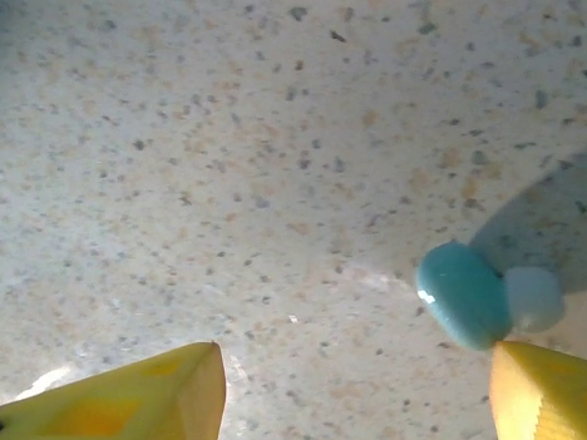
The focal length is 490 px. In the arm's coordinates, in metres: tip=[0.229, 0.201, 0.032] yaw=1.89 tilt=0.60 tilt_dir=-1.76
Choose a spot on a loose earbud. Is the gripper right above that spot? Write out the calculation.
Loose earbud: at (473, 296)
Where the gripper would land: (407, 321)
Offset right in the picture ≈ 0.017 m
Offset up in the picture ≈ 0.012 m
Picture right, in the arm's axes = (cos(yaw), sin(yaw)) = (cos(1.89), sin(1.89)) = (-0.314, 0.949)
Picture up, in the arm's axes = (-sin(yaw), cos(yaw)) = (-0.949, -0.314)
Move = offset right × picture right + offset up × picture up = 0.017 × (-0.314, 0.949) + 0.012 × (-0.949, -0.314) = (-0.017, 0.012) m
New position = tip + move = (0.229, 0.201) + (-0.017, 0.012) = (0.212, 0.213) m
Distance to move = √((-0.017)² + 0.012²) = 0.021 m
Lined up (within 0.02 m)? 0.021 ≥ 0.02, so no
